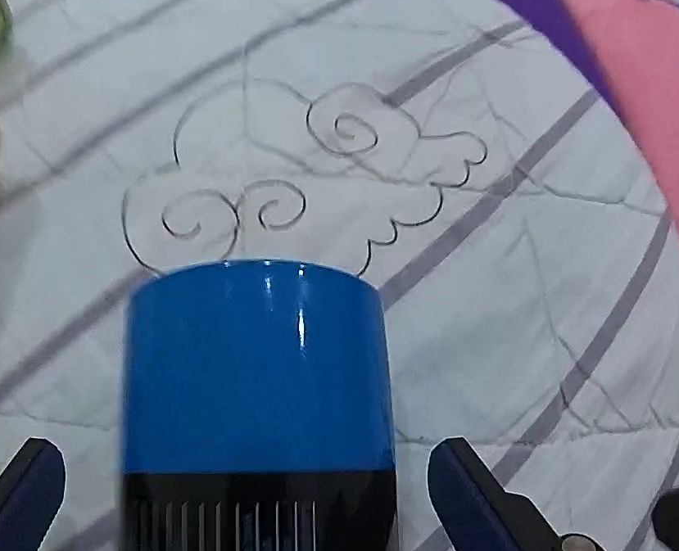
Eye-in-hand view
Please determine how far apart the surface at <309, 460> and the blue-and-black ribbed cup at <259, 505> are. Tell me briefly.
About 0.5in apart.

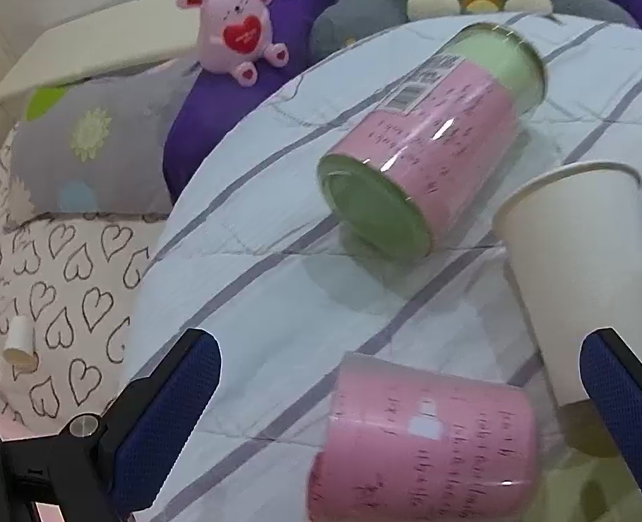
Please determine how far apart the small pink cup at <428, 456> and the white paper cup at <583, 264> are. Tell me briefly.
About 3.4in apart.

